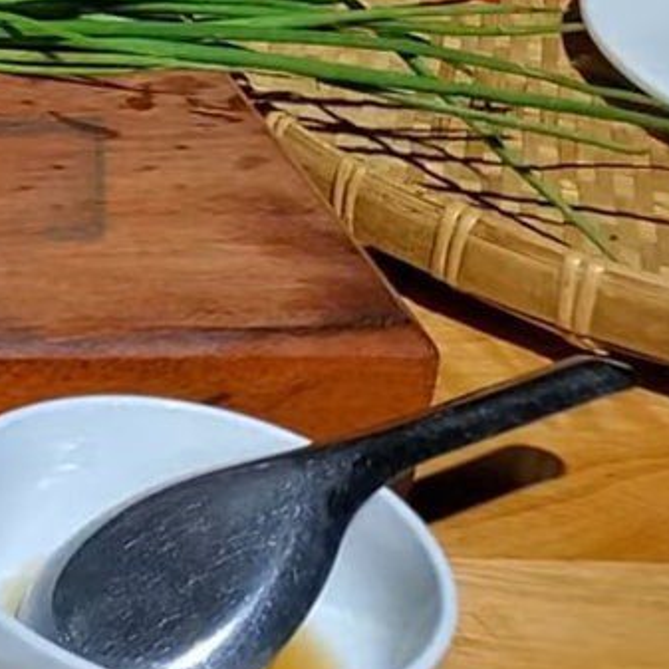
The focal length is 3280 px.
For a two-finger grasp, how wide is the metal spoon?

around 4.0 centimetres

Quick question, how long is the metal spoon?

around 13.8 centimetres

